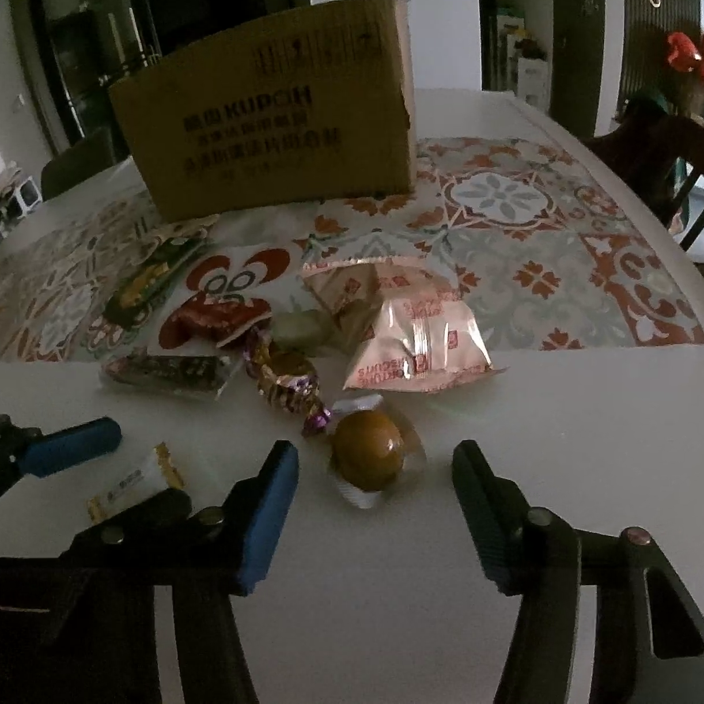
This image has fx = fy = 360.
(1) What does the round brown snack seen at 364,439 measure across (inches)? Tell me briefly.
Solution: About 0.9 inches.
(2) what is distance between the cardboard box seen at 294,104 and the round brown snack seen at 364,439
Give it in inches. Tell me briefly.
Solution: Roughly 8.3 inches.
